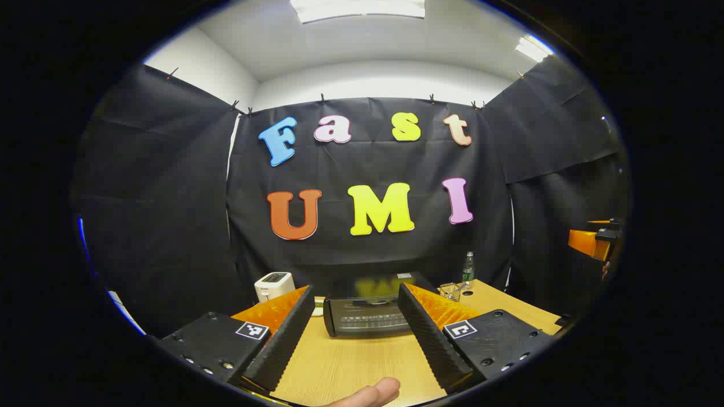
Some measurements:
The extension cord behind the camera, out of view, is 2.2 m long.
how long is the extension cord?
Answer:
The extension cord is 2.2 m long.
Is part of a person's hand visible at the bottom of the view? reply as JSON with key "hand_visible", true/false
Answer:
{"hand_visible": true}
How far apart are the point at pixel (366, 315) and the bottle at pixel (468, 267) in real space, point to point in mm?
Answer:
531
In terms of distance from the camera, does the point at pixel (366, 315) exceed the white toaster at pixel (273, 285)? Yes or no?
Answer:
no
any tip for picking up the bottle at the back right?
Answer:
Grip the body gently, keep it upright.
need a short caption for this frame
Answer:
A gripper's view of a wooden table in front of black curtains with colorful letters on them.
please estimate depth for point (262, 206)
[mm]
Answer:
920
